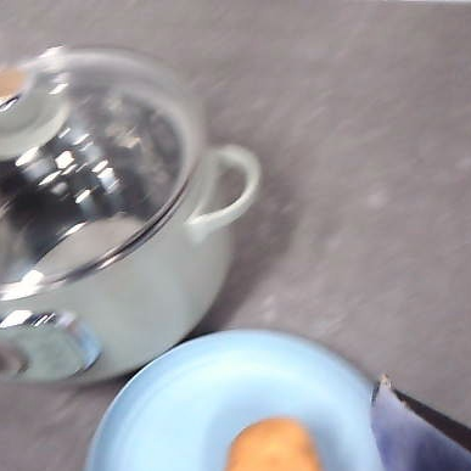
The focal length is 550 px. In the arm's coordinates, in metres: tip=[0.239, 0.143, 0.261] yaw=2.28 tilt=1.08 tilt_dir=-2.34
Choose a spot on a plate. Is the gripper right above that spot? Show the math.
Plate: pixel (160, 464)
Going straight down, the gripper lands: below the picture
Gap right in the picture ≈ -0.053 m
Gap up in the picture ≈ 0.086 m
Picture right, in the arm's axes = (cos(yaw), sin(yaw)) = (cos(2.28), sin(2.28)) = (-0.651, 0.759)
Picture up, in the arm's axes = (-sin(yaw), cos(yaw)) = (-0.759, -0.651)
Move = gap right × picture right + gap up × picture up = -0.053 × (-0.651, 0.759) + 0.086 × (-0.759, -0.651) = (-0.031, -0.096) m
Target = tip + move = (0.239, 0.143) + (-0.031, -0.096) = (0.208, 0.047) m
Distance to move = √((-0.031)² + (-0.096)²) = 0.101 m
Lined up (within 0.02 m)? 0.101 ≥ 0.02, so no
